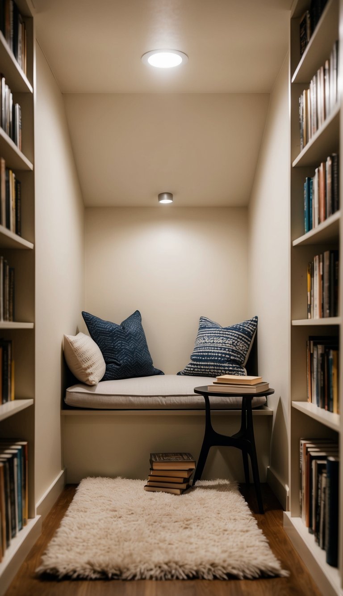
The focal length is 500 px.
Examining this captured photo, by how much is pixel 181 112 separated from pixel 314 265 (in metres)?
1.57

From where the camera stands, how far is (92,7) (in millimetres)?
2188

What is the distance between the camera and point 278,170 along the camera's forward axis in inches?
107

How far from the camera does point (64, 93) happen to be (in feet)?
9.93

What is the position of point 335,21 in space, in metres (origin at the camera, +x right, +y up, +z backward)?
(0.58, 0.97, -1.75)

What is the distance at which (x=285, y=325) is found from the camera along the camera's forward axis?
2475 millimetres

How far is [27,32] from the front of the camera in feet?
7.11

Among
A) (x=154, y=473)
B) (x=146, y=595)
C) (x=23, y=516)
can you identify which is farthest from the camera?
(x=154, y=473)

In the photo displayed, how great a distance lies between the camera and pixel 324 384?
193 centimetres

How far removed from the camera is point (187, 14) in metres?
2.24

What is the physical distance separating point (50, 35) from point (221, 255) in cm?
190

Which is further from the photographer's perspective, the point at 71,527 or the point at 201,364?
the point at 201,364

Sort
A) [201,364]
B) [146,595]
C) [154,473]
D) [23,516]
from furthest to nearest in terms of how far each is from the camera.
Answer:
[201,364] > [154,473] > [23,516] > [146,595]

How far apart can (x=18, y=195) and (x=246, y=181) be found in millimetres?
1892

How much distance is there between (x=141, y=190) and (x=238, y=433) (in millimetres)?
1847

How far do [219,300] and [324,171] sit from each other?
1963mm

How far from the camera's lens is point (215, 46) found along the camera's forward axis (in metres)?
2.50

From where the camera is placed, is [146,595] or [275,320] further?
[275,320]

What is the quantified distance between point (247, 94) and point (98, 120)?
3.05ft

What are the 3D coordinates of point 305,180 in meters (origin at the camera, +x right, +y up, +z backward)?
(0.58, 0.51, -2.17)

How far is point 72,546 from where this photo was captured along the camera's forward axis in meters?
1.95

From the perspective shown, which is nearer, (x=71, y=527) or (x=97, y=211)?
(x=71, y=527)

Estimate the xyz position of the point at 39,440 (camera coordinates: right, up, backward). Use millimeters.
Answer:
(-593, -636, -2232)
